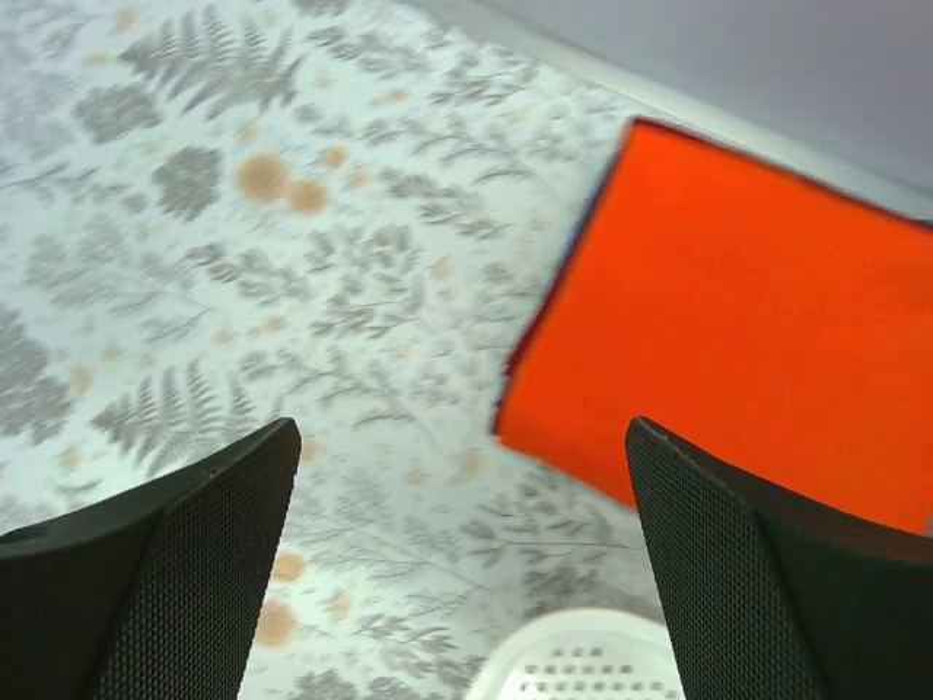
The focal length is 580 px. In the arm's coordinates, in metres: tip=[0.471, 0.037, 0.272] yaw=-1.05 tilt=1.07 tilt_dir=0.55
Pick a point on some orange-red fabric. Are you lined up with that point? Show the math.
Orange-red fabric: at (739, 305)
Where the gripper would land if it went straight down: (486, 454)
Offset right in the image ≈ 0.145 m
Offset up in the image ≈ 0.080 m
Image right, in the arm's axes = (cos(yaw), sin(yaw)) = (cos(-1.05), sin(-1.05)) = (0.498, -0.867)
Image up, in the arm's axes = (-sin(yaw), cos(yaw)) = (0.867, 0.498)
Move = offset right × image right + offset up × image up = 0.145 × (0.498, -0.867) + 0.080 × (0.867, 0.498) = (0.142, -0.086) m
Target = tip + move = (0.471, 0.037) + (0.142, -0.086) = (0.613, -0.049) m
Length of the move = √(0.142² + (-0.086)²) = 0.166 m
Lined up (within 0.02 m)? 0.166 ≥ 0.02, so no
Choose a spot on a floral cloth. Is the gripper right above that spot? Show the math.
Floral cloth: at (302, 210)
Where the gripper would land if it went straight down: (486, 454)
Offset right in the image ≈ -0.139 m
Offset up in the image ≈ 0.184 m
Image right, in the arm's axes = (cos(yaw), sin(yaw)) = (cos(-1.05), sin(-1.05)) = (0.498, -0.867)
Image up, in the arm's axes = (-sin(yaw), cos(yaw)) = (0.867, 0.498)
Move = offset right × image right + offset up × image up = -0.139 × (0.498, -0.867) + 0.184 × (0.867, 0.498) = (0.090, 0.212) m
Target = tip + move = (0.471, 0.037) + (0.090, 0.212) = (0.561, 0.249) m
Length of the move = √(0.090² + 0.212²) = 0.230 m
Lined up (within 0.02 m)? 0.230 ≥ 0.02, so no
